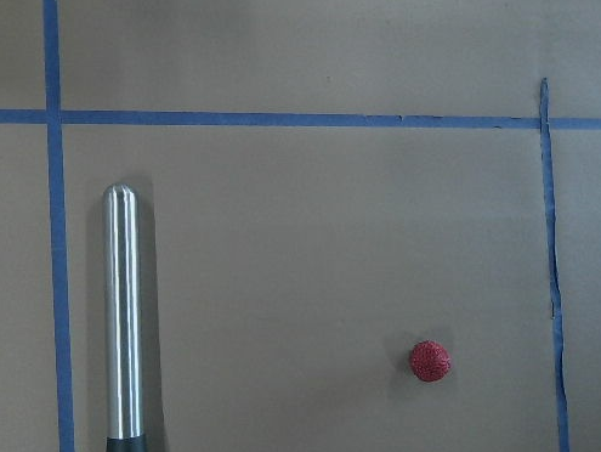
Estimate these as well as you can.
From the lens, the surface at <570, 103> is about 52 centimeters away.
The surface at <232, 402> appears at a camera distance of 41 centimeters.
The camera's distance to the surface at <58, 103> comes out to 39 centimeters.
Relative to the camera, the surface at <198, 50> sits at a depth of 43 centimeters.
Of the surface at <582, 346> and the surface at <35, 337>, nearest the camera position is the surface at <35, 337>.
